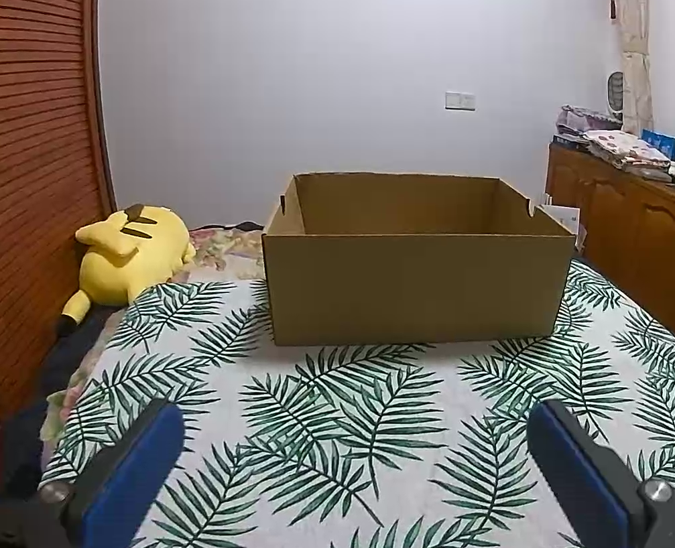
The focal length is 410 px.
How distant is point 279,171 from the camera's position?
2125mm

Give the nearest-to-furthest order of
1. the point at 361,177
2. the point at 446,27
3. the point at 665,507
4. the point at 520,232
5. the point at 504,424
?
the point at 665,507 < the point at 504,424 < the point at 520,232 < the point at 361,177 < the point at 446,27

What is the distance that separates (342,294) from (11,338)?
0.712m

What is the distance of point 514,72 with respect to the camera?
6.357ft

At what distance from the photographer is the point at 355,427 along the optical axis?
320 millimetres

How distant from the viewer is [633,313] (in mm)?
454

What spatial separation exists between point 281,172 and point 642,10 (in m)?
2.211

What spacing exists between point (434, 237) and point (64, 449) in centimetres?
38.4

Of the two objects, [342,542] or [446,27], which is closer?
[342,542]

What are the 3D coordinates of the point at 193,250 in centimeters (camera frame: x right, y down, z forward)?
(-44.9, -7.5, 122.8)

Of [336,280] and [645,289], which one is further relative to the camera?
[645,289]

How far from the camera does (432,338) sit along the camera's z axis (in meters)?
0.421

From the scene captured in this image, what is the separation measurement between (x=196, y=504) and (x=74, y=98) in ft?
3.580

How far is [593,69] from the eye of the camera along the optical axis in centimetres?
191.3

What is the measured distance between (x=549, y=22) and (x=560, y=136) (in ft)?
2.266

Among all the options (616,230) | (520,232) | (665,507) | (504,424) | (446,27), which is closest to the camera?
(665,507)

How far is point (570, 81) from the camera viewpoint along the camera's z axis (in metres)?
1.956

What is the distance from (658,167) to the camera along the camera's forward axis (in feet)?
4.648

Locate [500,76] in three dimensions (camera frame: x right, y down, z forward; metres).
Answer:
(0.881, -1.093, 1.953)

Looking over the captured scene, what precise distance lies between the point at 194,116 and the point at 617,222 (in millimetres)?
2160

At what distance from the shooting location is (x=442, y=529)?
0.754ft

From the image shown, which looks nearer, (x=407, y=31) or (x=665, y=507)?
(x=665, y=507)

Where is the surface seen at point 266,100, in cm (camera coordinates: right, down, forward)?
(-36.6, -87.8, 194.4)
